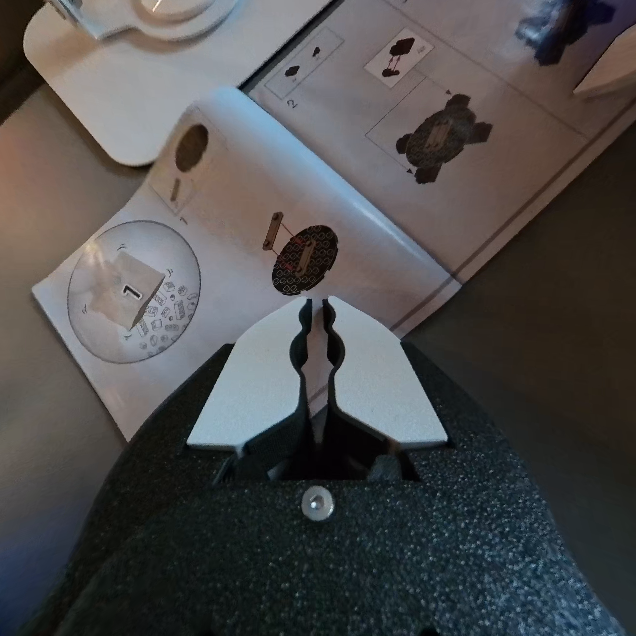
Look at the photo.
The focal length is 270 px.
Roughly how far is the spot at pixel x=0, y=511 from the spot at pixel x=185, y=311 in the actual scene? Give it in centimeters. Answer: Somewhere around 15.8 centimeters.
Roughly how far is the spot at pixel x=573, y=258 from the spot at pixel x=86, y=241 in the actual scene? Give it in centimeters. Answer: Somewhere around 27.9 centimeters.
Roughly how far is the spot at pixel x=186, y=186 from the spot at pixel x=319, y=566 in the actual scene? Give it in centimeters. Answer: Somewhere around 18.7 centimeters.
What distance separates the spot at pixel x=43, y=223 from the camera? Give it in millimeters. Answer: About 177 millimeters.
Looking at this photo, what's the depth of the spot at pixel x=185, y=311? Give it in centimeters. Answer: The camera is 15.5 centimeters from the spot at pixel x=185, y=311.
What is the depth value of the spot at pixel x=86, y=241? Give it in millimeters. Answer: It's roughly 171 millimeters from the lens.
